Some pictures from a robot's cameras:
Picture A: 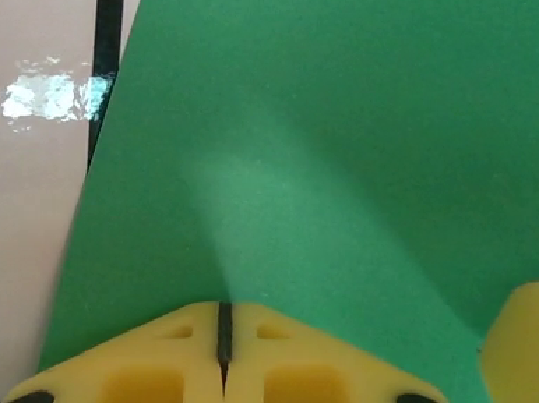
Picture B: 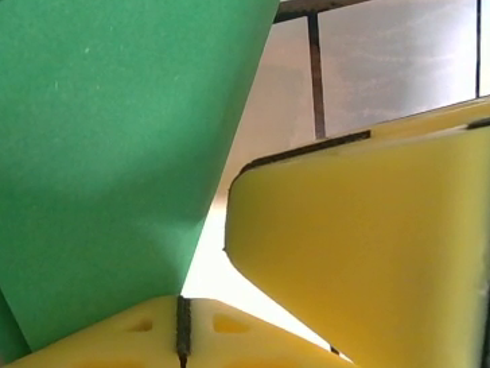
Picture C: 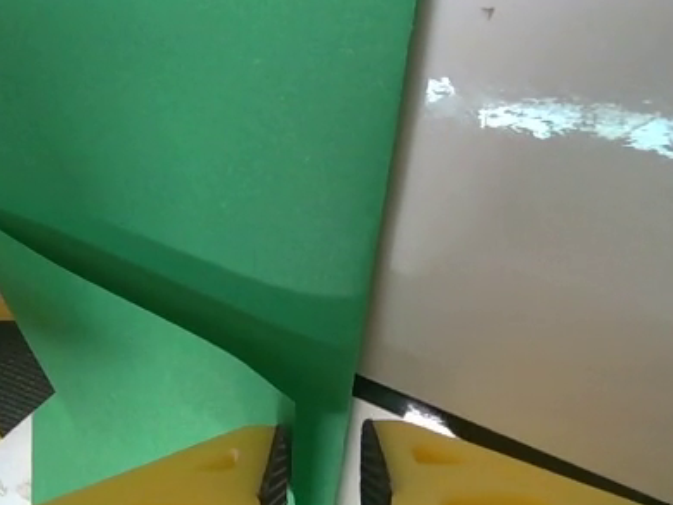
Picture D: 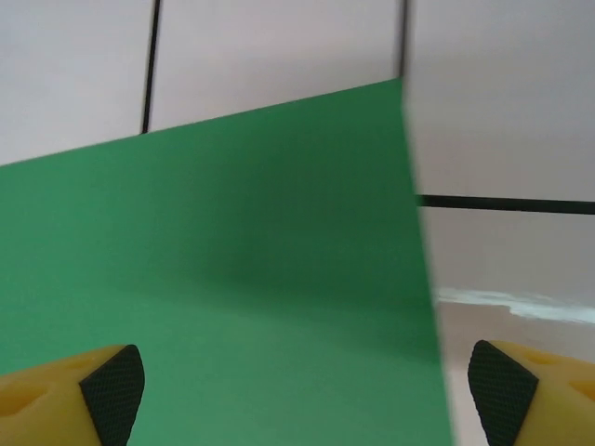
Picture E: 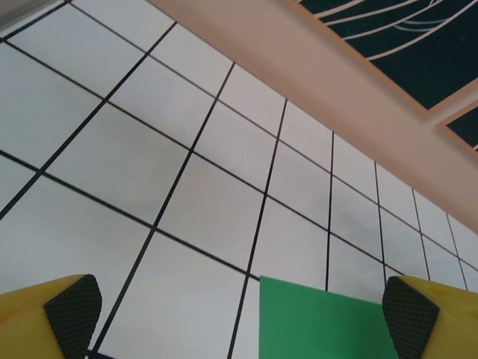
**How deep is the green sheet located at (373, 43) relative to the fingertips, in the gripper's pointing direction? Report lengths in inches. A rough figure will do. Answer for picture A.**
1 inch

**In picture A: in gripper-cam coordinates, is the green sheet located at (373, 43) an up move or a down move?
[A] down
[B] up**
[B] up

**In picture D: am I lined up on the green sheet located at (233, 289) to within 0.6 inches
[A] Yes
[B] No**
[B] No

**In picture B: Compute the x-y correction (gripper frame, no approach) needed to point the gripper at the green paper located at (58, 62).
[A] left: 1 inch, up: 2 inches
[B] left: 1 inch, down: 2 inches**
[A] left: 1 inch, up: 2 inches

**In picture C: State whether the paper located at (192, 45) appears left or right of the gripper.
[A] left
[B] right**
[A] left

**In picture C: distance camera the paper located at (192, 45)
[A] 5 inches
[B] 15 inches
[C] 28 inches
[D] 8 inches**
[A] 5 inches

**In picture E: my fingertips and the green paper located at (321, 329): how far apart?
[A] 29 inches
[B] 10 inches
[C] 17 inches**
[B] 10 inches

